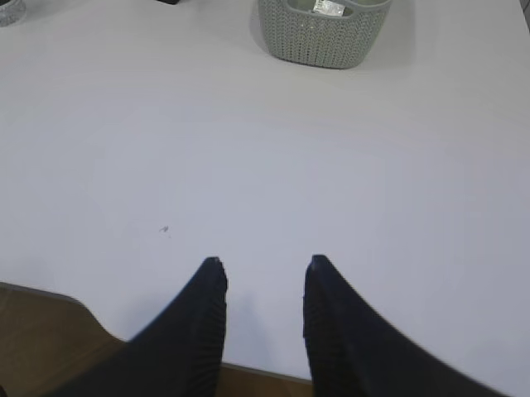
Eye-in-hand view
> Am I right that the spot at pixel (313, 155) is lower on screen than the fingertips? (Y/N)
N.
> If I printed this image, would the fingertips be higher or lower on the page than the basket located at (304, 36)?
The fingertips are lower in the image.
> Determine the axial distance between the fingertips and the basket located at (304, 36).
The basket located at (304, 36): 384 mm.
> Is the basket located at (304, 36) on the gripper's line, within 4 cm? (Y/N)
N
